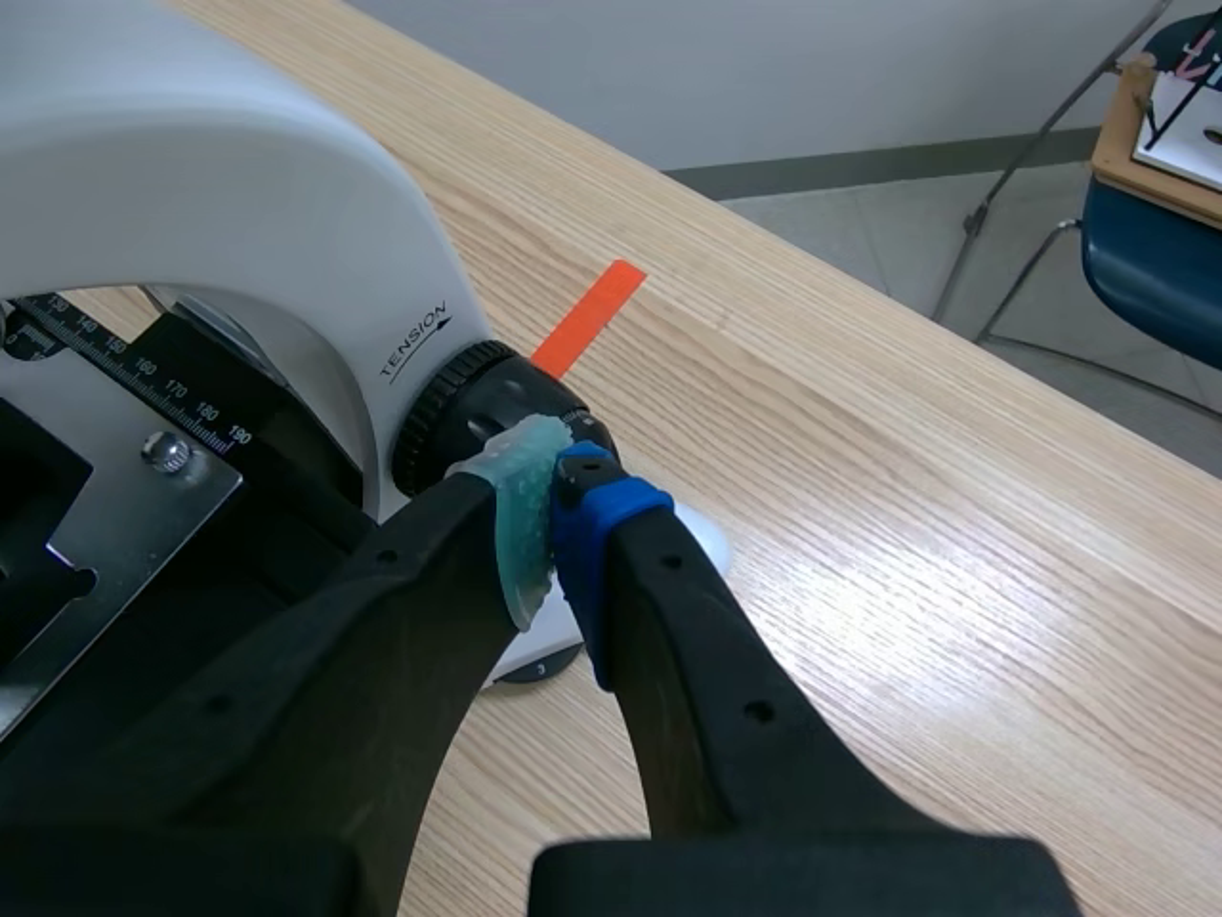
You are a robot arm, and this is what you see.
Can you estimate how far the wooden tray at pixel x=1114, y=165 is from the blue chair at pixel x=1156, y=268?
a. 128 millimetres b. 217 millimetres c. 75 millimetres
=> a.
